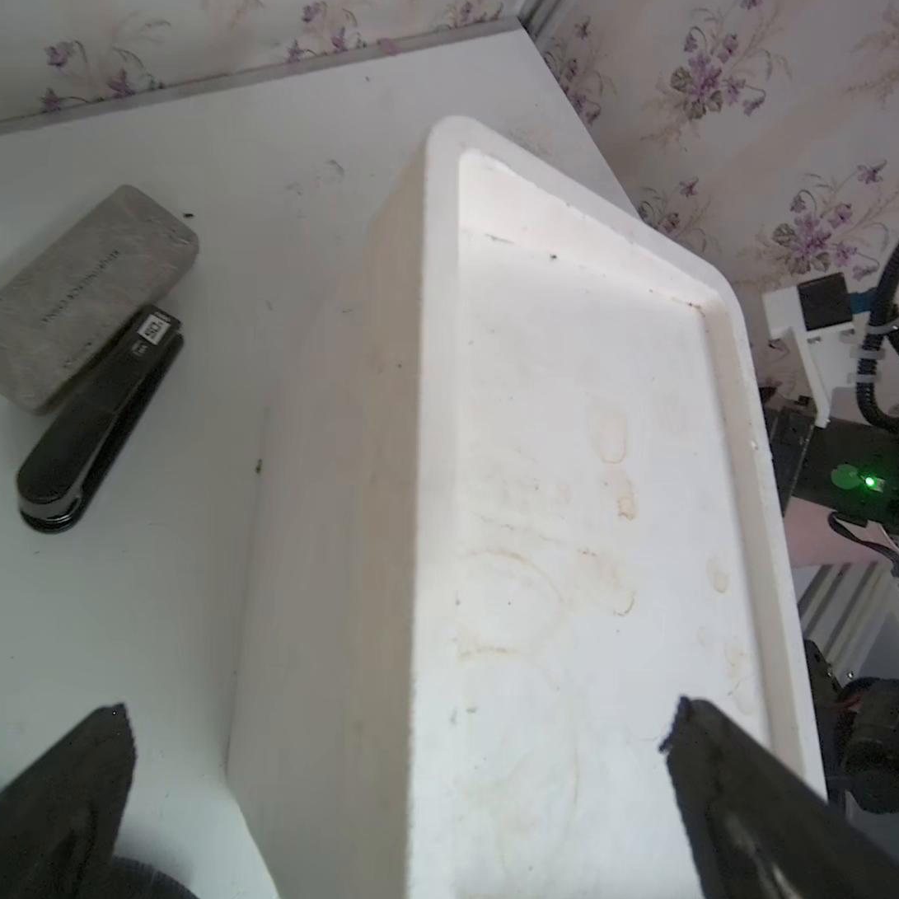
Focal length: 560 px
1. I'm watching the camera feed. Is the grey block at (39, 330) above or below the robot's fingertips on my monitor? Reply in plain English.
In the frame, the grey block at (39, 330) is above the robot's fingertips.
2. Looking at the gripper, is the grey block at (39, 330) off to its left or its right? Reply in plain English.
Measured against the claw, the grey block at (39, 330) lies left.
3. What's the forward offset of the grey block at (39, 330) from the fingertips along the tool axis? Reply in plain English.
Depth-wise, along the approach, the grey block at (39, 330) lies in front of the fingers by 27.5 centimetres.
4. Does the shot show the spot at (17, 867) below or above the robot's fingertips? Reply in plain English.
The spot at (17, 867) appears below the robot's fingertips in the shot.
